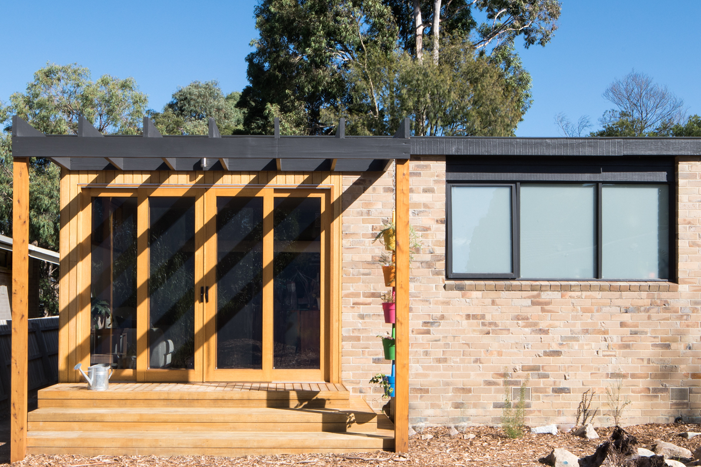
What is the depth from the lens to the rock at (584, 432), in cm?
739.1
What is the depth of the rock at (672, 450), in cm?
626.6
